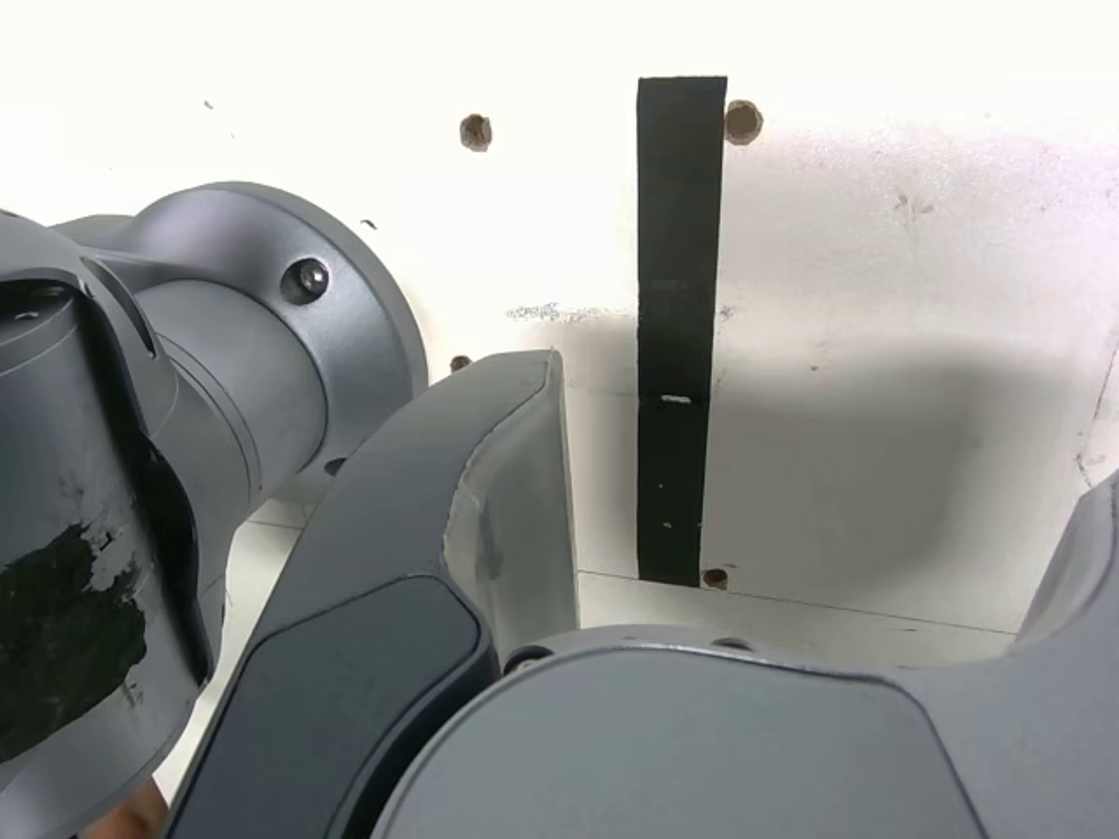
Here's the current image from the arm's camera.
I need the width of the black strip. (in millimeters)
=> 19 mm or so.
